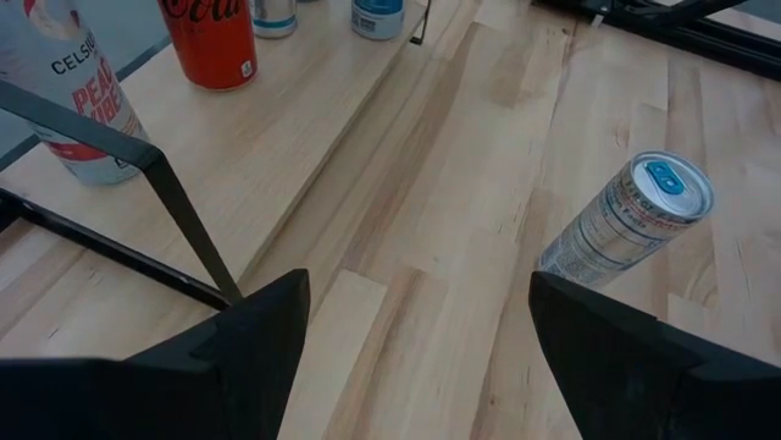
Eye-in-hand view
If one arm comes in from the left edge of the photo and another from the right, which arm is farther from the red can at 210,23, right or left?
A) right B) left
A
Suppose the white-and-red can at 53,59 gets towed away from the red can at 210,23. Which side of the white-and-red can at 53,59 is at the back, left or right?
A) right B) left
A
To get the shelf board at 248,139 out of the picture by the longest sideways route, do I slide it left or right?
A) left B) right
B
